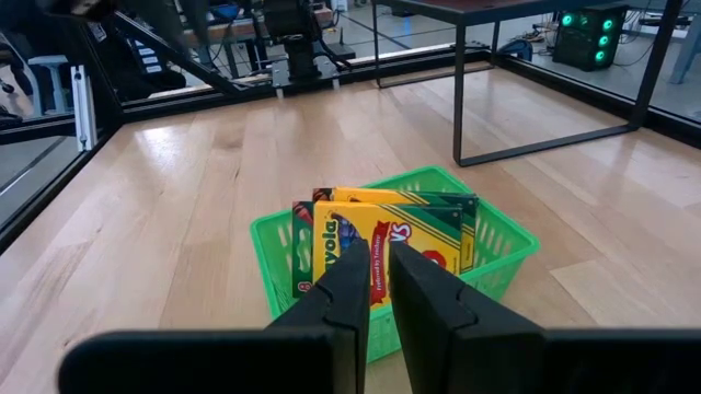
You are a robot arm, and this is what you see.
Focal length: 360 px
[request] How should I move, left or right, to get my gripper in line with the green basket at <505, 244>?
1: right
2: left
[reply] 1
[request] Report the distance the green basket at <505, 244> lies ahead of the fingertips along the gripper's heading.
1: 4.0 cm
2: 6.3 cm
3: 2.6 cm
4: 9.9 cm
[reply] 4
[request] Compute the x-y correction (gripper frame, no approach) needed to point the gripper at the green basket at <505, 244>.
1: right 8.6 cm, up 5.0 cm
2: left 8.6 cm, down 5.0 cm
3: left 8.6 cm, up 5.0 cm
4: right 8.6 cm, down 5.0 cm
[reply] 4
